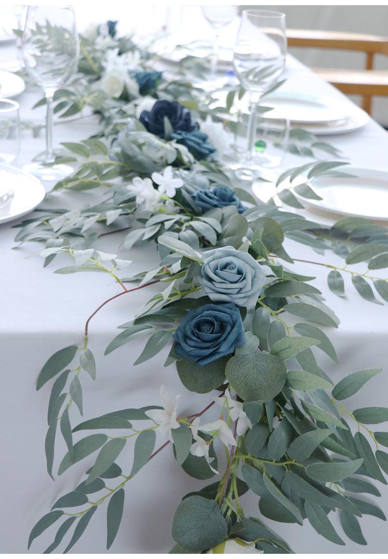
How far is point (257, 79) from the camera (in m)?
1.021
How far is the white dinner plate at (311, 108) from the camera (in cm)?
142.7
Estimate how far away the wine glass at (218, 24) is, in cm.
168.9
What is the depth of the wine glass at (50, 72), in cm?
95.8
